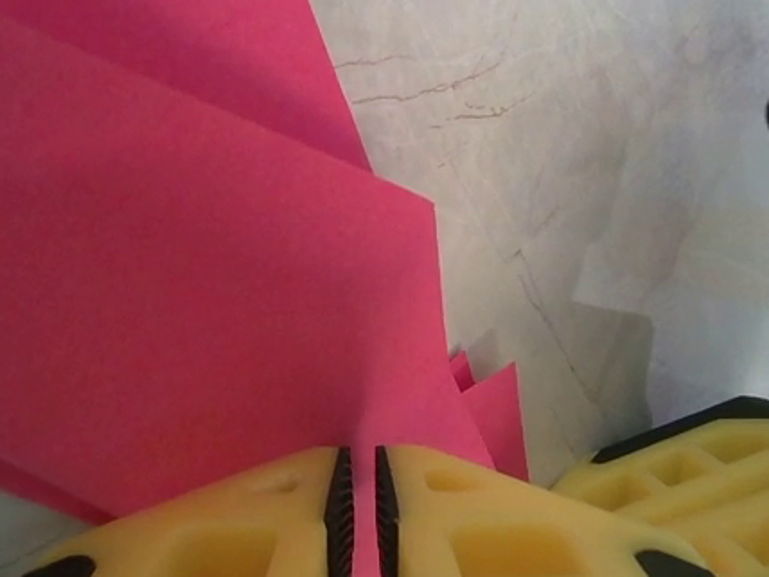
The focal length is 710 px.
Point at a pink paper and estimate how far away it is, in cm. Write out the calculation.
Pixel: (151, 299)
Edge pixels: (24, 470), (185, 95)
Size in the image = √((185 - 24)² + (470 - 95)²) = 408 px
Physical size ≈ 4.0 cm
Distance from the camera = focal length · physical size / size in the image = 710 · 4.0 / 408 = 7.0 cm
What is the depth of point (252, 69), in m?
0.077
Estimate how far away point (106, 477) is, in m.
0.072
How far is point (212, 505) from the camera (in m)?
0.071
